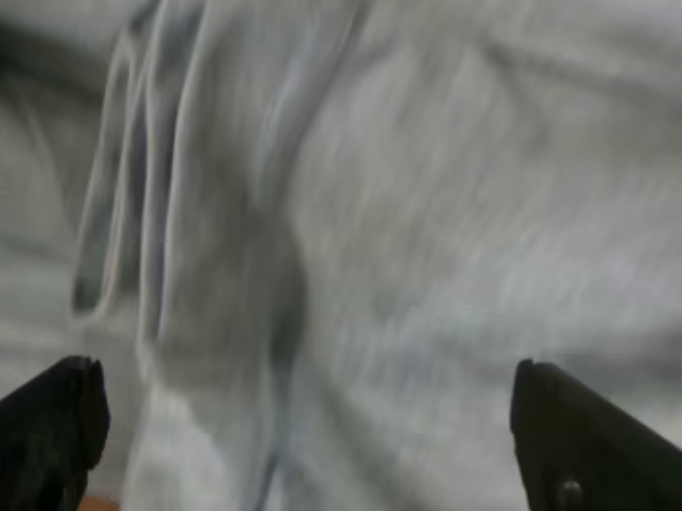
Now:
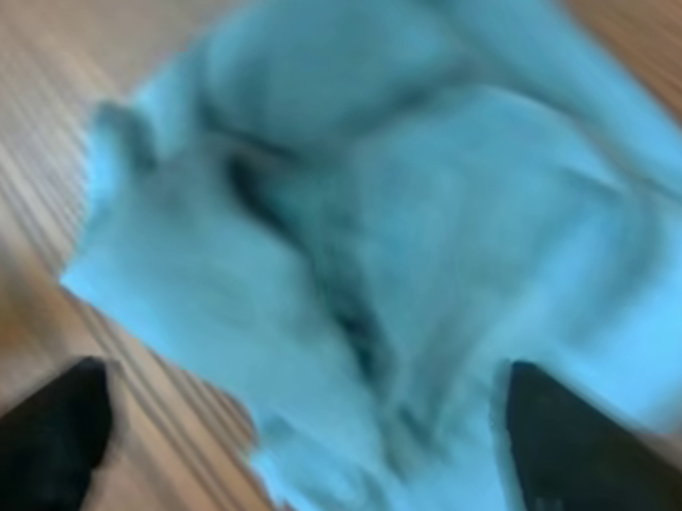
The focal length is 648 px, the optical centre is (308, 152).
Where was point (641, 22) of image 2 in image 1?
out of view
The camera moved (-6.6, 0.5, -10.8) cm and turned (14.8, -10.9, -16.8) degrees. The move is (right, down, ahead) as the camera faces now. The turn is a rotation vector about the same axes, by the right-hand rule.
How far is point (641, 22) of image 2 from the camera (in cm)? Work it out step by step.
In image 1: out of view, so can't triangulate
Depth by eye ≈ 22.1 cm
